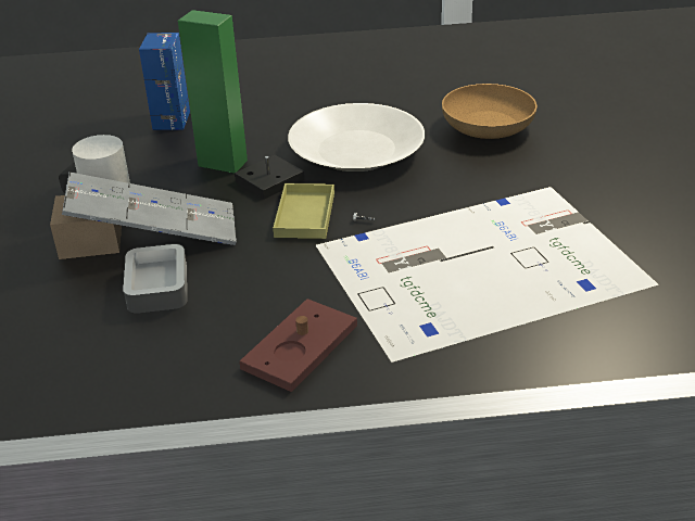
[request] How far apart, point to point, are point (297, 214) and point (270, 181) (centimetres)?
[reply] 7 centimeters.
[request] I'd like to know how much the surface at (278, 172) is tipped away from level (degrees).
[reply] 0°.
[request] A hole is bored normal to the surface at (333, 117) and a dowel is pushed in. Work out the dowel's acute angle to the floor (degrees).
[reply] 56°.
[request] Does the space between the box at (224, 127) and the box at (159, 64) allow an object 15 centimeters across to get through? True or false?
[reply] False.
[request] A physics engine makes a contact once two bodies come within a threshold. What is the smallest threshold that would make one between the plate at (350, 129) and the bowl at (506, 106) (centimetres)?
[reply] 3 centimeters.
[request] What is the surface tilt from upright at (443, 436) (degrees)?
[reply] 0°.
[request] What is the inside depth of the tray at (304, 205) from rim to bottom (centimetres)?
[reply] 1 centimeter.
